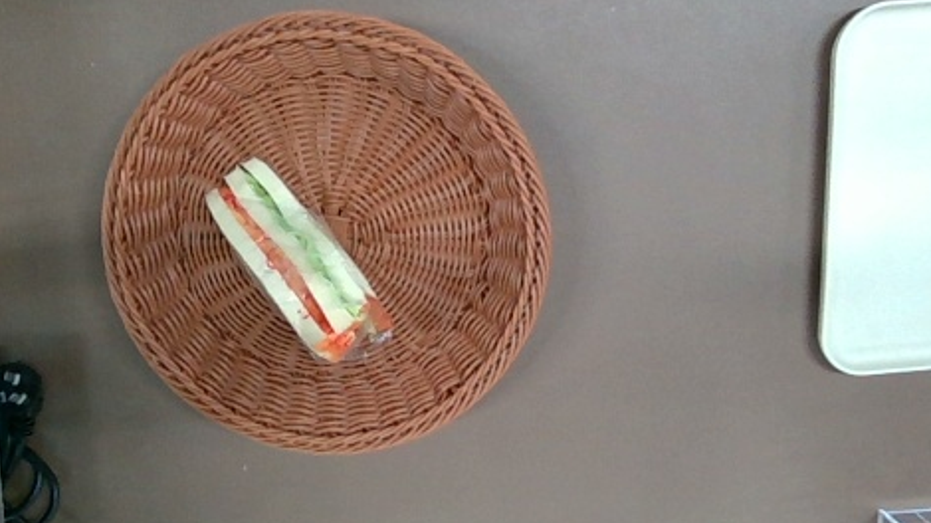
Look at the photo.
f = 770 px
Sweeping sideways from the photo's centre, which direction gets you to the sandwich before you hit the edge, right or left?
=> left
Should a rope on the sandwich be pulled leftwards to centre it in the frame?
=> no
